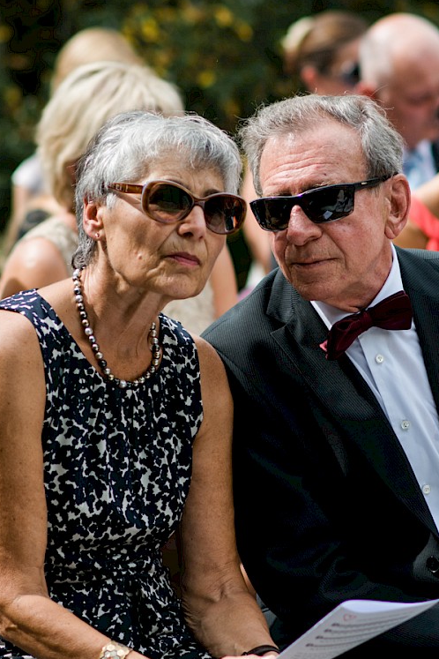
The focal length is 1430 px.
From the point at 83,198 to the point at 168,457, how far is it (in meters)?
0.57

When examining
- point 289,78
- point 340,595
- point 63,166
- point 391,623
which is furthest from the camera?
point 289,78

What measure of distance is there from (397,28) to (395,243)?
5.10ft

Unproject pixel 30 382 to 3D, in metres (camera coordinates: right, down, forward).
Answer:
(-0.37, 0.10, 2.80)

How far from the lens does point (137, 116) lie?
9.96 feet

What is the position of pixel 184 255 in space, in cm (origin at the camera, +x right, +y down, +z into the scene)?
(-7, -15, 290)

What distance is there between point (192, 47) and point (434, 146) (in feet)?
6.81

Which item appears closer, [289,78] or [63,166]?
[63,166]

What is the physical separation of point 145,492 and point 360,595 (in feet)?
1.65

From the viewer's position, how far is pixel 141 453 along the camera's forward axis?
295cm

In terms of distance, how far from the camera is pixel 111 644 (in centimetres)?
270

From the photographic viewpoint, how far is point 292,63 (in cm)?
662

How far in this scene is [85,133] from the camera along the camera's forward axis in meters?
4.14

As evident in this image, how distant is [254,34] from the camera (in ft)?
25.3

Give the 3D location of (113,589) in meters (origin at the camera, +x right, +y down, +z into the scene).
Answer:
(-0.22, 0.53, 2.92)

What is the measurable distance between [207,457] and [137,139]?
68 centimetres

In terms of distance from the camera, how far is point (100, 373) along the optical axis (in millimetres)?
2932

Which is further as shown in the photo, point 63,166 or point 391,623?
point 63,166

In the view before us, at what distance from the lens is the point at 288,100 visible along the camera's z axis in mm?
3252

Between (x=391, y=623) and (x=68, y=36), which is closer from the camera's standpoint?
(x=391, y=623)

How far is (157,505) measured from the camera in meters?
2.94

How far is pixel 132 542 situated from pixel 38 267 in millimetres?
1273

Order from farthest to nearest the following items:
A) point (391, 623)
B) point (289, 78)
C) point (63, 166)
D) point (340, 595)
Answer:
point (289, 78)
point (63, 166)
point (340, 595)
point (391, 623)
